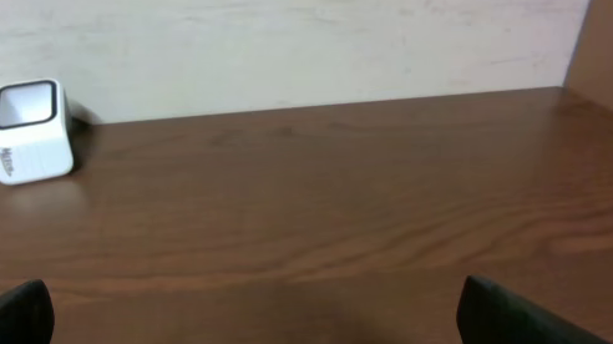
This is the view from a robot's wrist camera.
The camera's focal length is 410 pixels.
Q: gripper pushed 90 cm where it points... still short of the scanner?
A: No
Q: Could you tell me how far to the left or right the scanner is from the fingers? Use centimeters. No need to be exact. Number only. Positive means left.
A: +24
